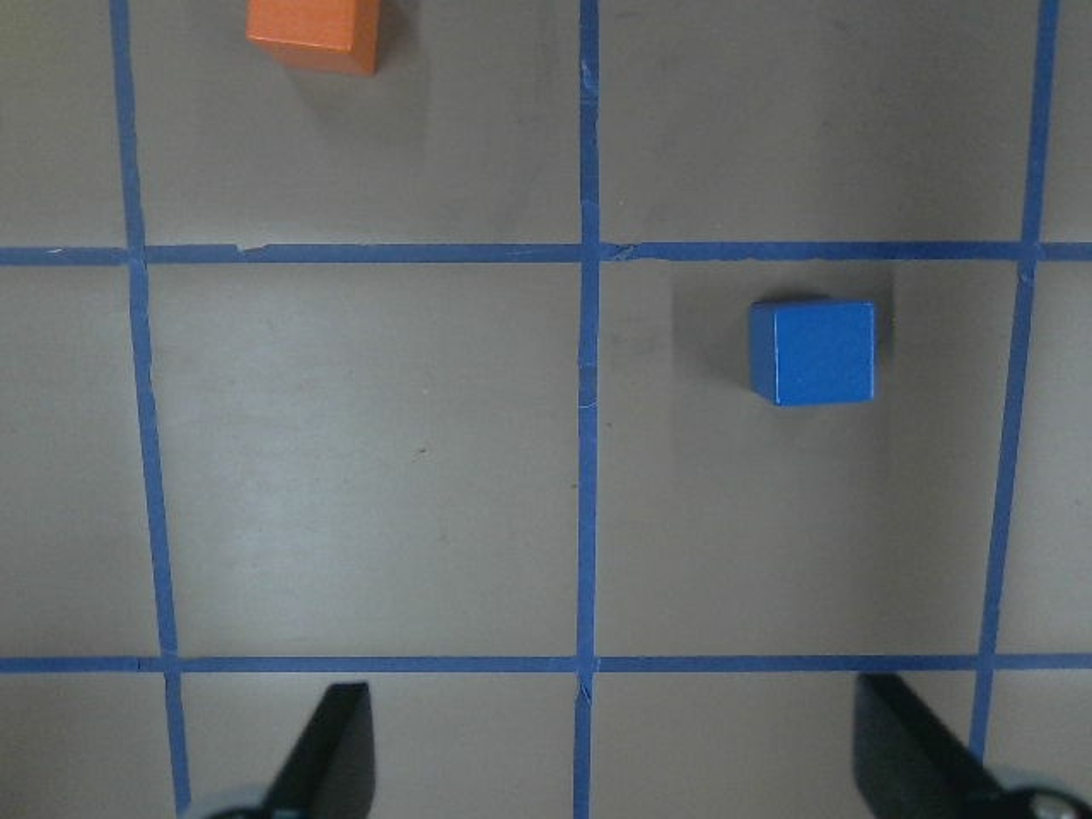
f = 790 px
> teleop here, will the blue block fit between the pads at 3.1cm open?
No.
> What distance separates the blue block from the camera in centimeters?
38.7cm.
